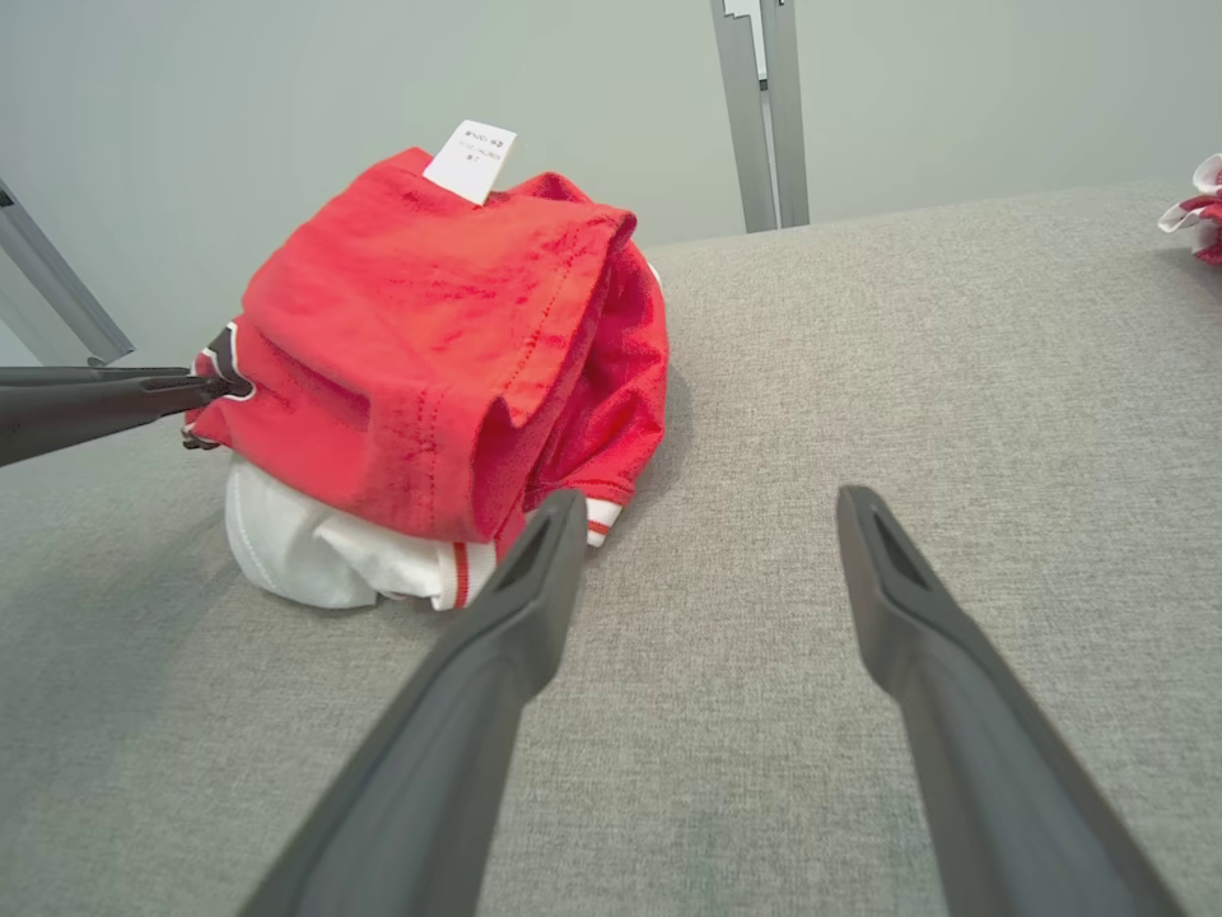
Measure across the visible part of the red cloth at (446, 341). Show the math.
Actual span ≈ 15.9 cm
Edges: (268, 262), (660, 436)
Apparent span = √((660 − 268)² + (436 − 262)²) = 429 px
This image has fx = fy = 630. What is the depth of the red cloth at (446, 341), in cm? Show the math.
Distance = focal length × actual span / apparent span = 630 × 15.9 / 429 = 23.3 cm
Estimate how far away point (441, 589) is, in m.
0.184
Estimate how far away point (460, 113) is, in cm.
68.8
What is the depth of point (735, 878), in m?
0.149
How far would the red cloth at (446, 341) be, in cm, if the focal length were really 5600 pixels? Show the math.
Distance = focal length × actual span / apparent span = 5600 × 15.9 / 429 = 207.6 cm
